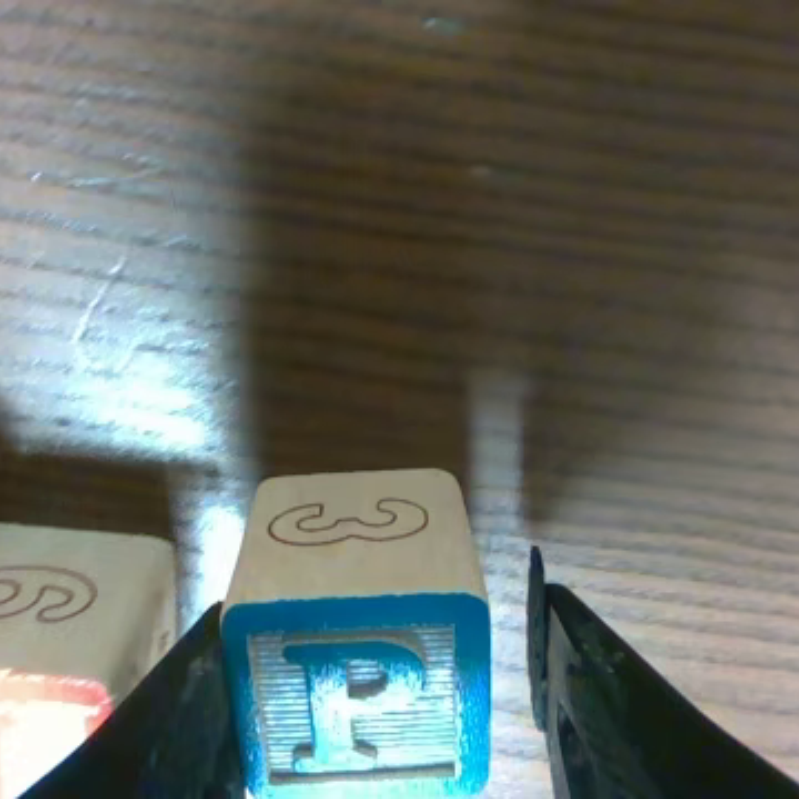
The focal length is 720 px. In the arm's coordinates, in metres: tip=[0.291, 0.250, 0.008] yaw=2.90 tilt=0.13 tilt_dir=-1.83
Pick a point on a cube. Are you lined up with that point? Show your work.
Cube: at (29, 635)
Where the gripper would land: (373, 660)
Gap right in the picture: about -0.041 m
Gap up in the picture: about 0.008 m
Picture right, in the arm's axes = (cos(yaw), sin(yaw)) = (cos(2.90), sin(2.90)) = (-0.971, 0.239)
Picture up, in the arm's axes = (-sin(yaw), cos(yaw)) = (-0.239, -0.971)
Move = gap right * picture right + gap up * picture up = -0.041 * (-0.971, 0.239) + 0.008 * (-0.239, -0.971) = (0.038, -0.018) m
New position = tip + move = (0.291, 0.250) + (0.038, -0.018) = (0.329, 0.232) m
Length of the move = sqrt(0.038^2 + (-0.018)^2) = 0.042 m
Lined up (within 0.02 m)? 0.042 >= 0.02, so no
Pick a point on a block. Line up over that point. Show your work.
Block: at (354, 624)
Where the gripper would land: (373, 660)
Gap right in the picture: about -0.003 m
Gap up in the picture: about 0.015 m
Picture right, in the arm's axes = (cos(yaw), sin(yaw)) = (cos(2.90), sin(2.90)) = (-0.971, 0.239)
Picture up, in the arm's axes = (-sin(yaw), cos(yaw)) = (-0.239, -0.971)
Move = gap right * picture right + gap up * picture up = -0.003 * (-0.971, 0.239) + 0.015 * (-0.239, -0.971) = (-0.001, -0.015) m
New position = tip + move = (0.291, 0.250) + (-0.001, -0.015) = (0.290, 0.235) m
Length of the move = sqrt((-0.001)^2 + (-0.015)^2) = 0.015 m
Already lined up (within 0.02 m)? 0.015 < 0.02, so yes
